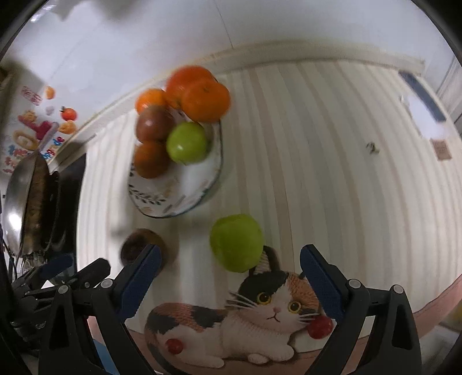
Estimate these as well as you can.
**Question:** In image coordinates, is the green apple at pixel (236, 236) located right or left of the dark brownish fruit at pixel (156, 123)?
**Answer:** Right.

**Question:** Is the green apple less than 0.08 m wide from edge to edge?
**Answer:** Yes.

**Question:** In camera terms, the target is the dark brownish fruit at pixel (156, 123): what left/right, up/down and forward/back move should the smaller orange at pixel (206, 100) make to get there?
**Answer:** 0.076 m to the left, then 0.009 m down, then 0.035 m forward.

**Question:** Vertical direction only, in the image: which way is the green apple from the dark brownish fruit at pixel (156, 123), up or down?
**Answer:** Down.

